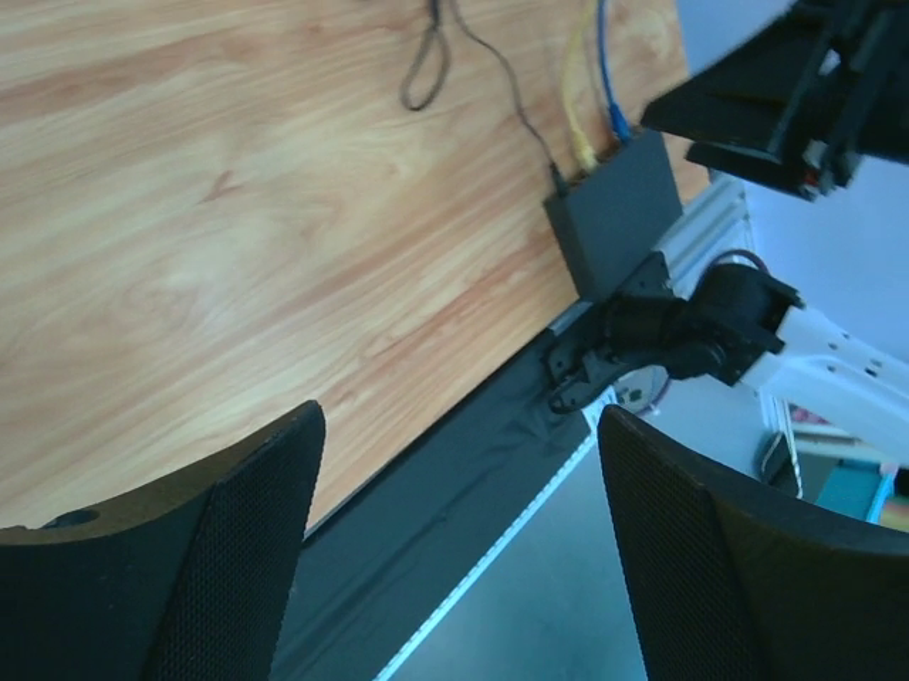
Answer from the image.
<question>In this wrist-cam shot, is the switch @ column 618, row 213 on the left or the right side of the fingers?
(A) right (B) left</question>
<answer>(A)</answer>
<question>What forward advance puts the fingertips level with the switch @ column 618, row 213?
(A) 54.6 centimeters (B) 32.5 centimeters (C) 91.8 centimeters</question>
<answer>(B)</answer>
